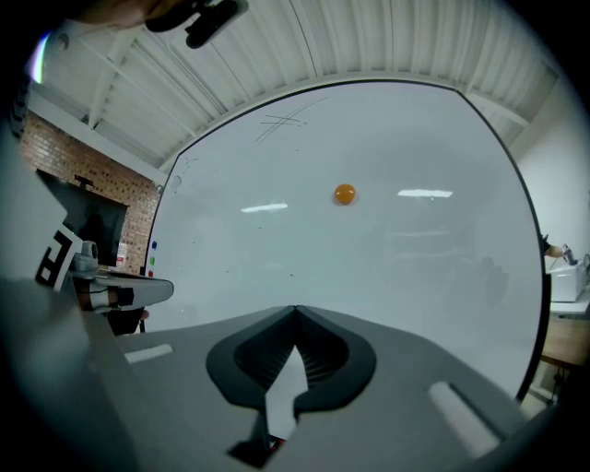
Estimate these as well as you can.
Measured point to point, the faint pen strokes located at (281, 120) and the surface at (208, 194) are 29 centimetres apart.
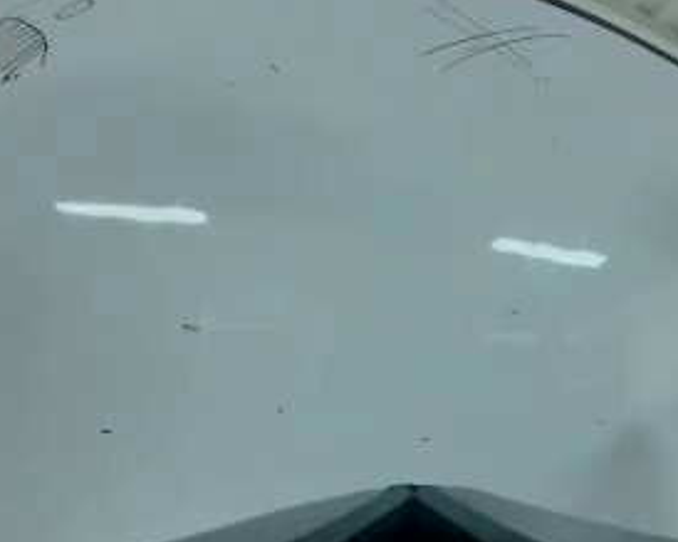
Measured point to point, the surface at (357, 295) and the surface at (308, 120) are 14 centimetres apart.
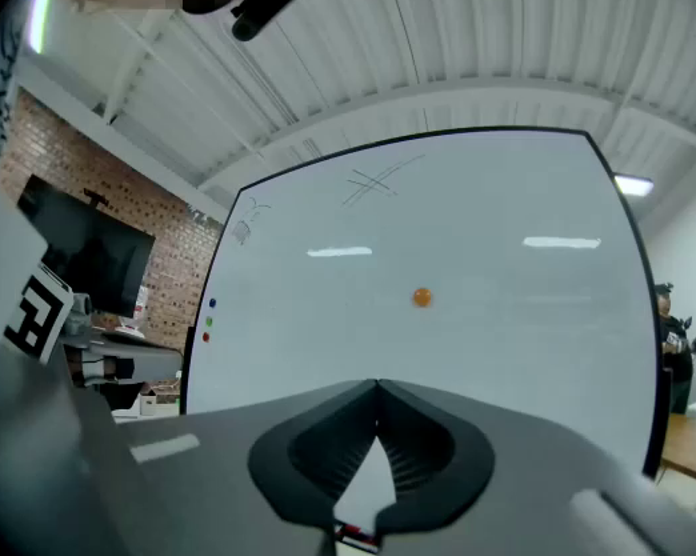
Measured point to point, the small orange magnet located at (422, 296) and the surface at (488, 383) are 18 centimetres apart.
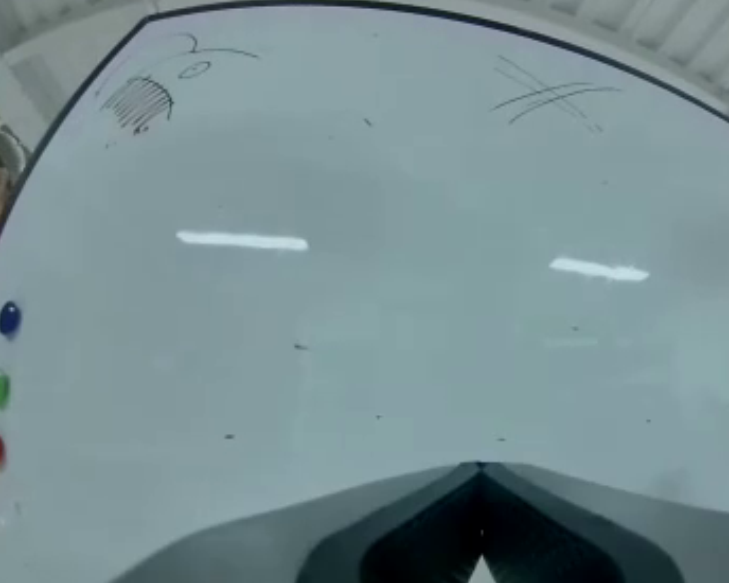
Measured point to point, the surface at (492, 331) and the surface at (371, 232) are 11 centimetres apart.
